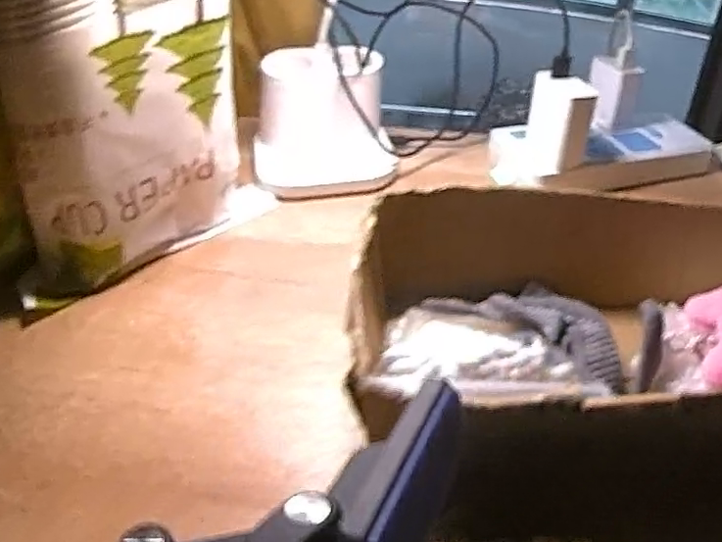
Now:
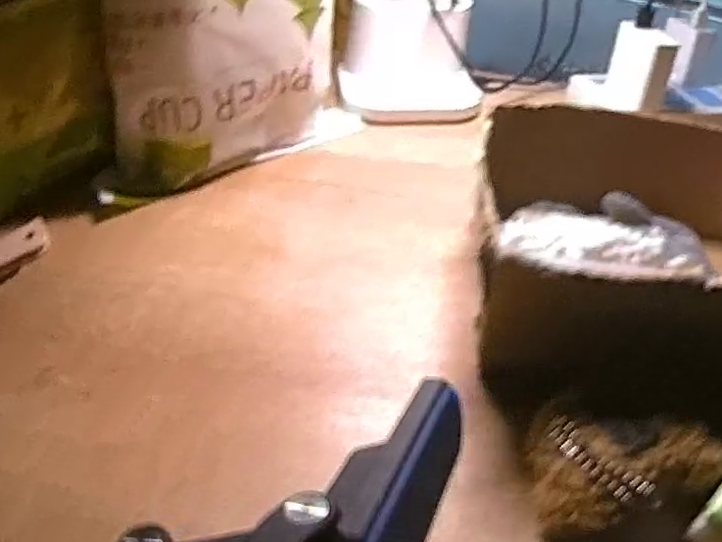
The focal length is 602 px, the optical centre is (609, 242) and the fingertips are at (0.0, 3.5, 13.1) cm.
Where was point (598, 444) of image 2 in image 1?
out of view
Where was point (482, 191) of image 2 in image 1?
[353, 307]
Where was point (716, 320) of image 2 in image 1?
[600, 433]
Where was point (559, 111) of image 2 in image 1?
[452, 194]
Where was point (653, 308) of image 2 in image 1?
[529, 428]
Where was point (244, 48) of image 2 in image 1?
[140, 147]
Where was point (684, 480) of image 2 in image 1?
out of view
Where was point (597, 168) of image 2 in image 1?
[490, 254]
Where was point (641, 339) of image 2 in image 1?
[526, 452]
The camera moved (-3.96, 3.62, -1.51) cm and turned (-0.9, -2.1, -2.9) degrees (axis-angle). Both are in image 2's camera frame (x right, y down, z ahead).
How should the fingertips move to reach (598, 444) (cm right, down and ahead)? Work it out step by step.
Same point in image 1: out of view, so can't triangulate
Estimated depth ~ 19.5 cm
Right of the camera ~ -0.4 cm
Down from the camera ~ 6.8 cm
From the fingertips = (right, down, depth) - fingertips = (-0.4, 6.8, 19.5) - (0.0, 3.5, 13.1) = (-0.4, 3.3, 6.4) cm
If I closed now, would that point be between the fingertips? no
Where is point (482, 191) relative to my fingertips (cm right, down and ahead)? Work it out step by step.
Same point in image 1: (353, 307)
Lens distortion: too large to triangulate
Estimated depth ~ 22.6 cm
Right of the camera ~ -4.9 cm
Down from the camera ~ -2.0 cm
From the fingertips = (right, down, depth) - fingertips = (-4.9, -2.0, 22.6) - (0.0, 3.5, 13.1) = (-4.9, -5.5, 9.5) cm
If I closed now, would that point be between the fingertips? no
